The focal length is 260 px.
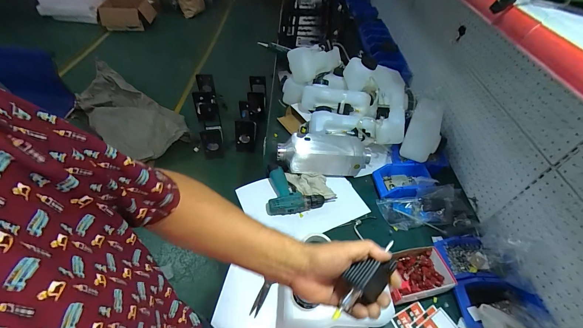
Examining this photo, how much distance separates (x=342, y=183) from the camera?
968mm

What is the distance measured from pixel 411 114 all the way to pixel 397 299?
68.6 centimetres

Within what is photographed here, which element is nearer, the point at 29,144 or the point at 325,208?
the point at 29,144

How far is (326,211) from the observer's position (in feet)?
3.02

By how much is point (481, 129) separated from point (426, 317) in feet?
2.18

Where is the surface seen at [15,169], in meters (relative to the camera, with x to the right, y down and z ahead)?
(-0.191, 0.004, 0.183)

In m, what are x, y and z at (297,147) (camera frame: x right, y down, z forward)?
(0.021, -0.059, 0.921)

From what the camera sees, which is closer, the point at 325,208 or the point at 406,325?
the point at 406,325

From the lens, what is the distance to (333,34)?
1738 mm

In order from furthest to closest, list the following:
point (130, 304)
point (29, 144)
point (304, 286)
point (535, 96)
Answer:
point (535, 96) > point (304, 286) > point (130, 304) > point (29, 144)

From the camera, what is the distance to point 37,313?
17.3 centimetres

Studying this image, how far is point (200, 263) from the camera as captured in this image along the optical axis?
144.4 cm

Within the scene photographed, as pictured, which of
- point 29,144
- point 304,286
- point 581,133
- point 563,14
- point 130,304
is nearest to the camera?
point 29,144

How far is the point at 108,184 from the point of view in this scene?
26.9 centimetres

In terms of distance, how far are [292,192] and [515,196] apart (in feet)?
2.15

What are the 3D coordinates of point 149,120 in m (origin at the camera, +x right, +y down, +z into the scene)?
(-0.999, -0.307, 1.852)

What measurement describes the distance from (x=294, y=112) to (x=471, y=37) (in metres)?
0.72

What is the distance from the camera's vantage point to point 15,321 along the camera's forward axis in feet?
0.53

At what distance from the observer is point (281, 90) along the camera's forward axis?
1.22 metres

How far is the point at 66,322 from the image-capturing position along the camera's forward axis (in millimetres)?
187

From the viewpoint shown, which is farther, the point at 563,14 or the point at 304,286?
the point at 563,14

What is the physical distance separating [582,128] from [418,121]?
437 mm

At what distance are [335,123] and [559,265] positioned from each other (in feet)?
2.38
